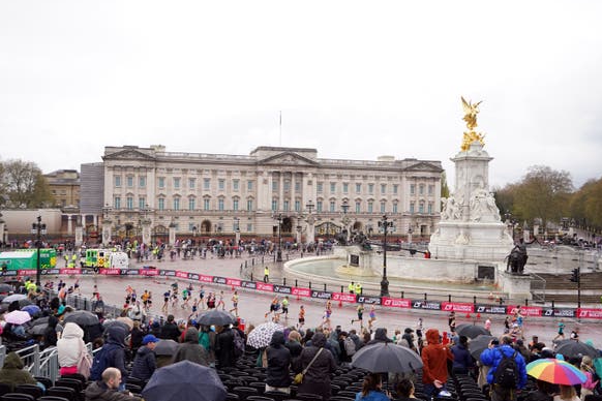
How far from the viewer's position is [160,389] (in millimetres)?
6502

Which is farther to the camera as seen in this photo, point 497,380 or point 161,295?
point 161,295

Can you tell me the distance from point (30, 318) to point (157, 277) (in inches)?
1106

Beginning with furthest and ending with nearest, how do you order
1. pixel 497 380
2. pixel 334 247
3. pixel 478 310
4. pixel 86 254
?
pixel 334 247 > pixel 86 254 > pixel 478 310 > pixel 497 380

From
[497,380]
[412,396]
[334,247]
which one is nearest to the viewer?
[412,396]

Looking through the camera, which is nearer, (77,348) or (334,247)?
(77,348)

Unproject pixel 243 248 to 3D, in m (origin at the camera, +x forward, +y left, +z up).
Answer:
(74.74, 8.26, -6.94)

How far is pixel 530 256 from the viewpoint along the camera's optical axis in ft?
191

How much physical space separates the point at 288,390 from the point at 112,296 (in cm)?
2698

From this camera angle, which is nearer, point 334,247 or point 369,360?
point 369,360

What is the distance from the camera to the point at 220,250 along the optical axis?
64.1 m

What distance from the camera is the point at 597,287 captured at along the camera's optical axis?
3749 cm

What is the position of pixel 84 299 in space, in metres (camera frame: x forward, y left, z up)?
(25.27, 10.57, -4.82)

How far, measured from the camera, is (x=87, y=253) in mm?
45581

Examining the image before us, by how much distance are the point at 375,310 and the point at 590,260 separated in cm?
3322

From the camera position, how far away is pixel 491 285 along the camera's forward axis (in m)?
36.7

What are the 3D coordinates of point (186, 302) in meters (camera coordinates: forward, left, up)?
(31.35, 6.91, -6.17)

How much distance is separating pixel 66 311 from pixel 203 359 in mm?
8961

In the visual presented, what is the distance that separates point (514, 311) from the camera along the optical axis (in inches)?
1082

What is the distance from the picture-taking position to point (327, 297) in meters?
32.4

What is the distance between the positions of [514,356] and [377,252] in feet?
121

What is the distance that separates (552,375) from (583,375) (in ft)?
1.92

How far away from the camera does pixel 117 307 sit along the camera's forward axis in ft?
90.6
